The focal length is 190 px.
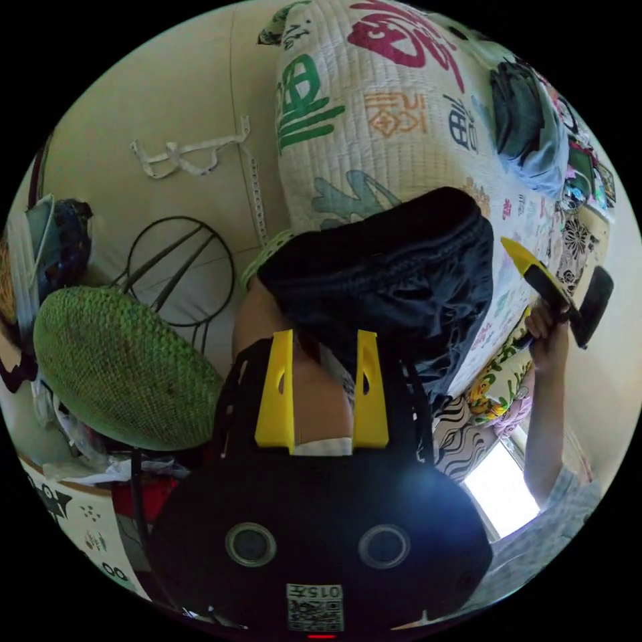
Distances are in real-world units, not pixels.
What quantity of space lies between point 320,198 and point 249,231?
41.9 centimetres

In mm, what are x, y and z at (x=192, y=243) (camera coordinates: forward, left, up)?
(479, 423, 271)

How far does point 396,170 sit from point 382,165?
0.02 meters

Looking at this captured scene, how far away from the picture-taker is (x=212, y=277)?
57.2 centimetres

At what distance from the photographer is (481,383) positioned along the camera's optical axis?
1.02 m

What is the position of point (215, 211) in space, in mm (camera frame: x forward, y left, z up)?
(458, 337, 359)

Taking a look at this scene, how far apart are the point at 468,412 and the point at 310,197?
162.5 cm

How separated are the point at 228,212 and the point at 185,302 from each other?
1.164 feet

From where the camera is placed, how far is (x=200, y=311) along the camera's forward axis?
624 mm

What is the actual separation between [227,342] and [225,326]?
85 mm

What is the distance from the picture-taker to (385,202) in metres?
0.19

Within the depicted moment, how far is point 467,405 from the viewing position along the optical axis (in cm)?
110.8

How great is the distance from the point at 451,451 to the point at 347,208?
1.46m

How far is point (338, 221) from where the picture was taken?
0.23m

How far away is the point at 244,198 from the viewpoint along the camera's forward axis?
1.552 feet

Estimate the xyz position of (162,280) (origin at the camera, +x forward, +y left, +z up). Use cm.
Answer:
(49.7, 56.4, 16.4)

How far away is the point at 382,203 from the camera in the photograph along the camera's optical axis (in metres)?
0.19

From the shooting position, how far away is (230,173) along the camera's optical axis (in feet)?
1.33
